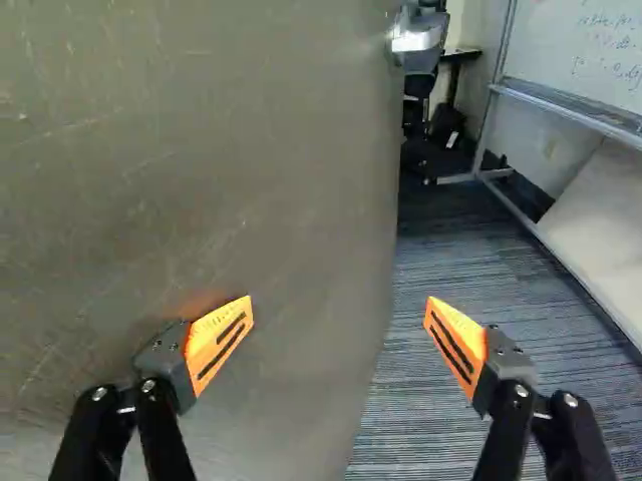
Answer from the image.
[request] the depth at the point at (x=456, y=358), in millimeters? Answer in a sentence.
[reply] Judging by eye, the point at (x=456, y=358) is 138 mm from the camera.
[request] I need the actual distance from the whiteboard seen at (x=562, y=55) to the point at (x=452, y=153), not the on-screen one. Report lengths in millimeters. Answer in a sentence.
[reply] Going straight from the whiteboard seen at (x=562, y=55) to the point at (x=452, y=153) covers 1331 mm.
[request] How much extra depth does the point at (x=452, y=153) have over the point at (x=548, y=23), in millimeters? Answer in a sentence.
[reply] The point at (x=452, y=153) sits deeper in the scene than the point at (x=548, y=23), by 1277 mm.
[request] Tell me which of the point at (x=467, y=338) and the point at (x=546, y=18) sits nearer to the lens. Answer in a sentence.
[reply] Between the point at (x=546, y=18) and the point at (x=467, y=338), the nearer to the camera turns out to be the point at (x=467, y=338).
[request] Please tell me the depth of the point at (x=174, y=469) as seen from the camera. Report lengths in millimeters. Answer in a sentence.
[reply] Seen from the camera, the point at (x=174, y=469) lies at a depth of 76 mm.
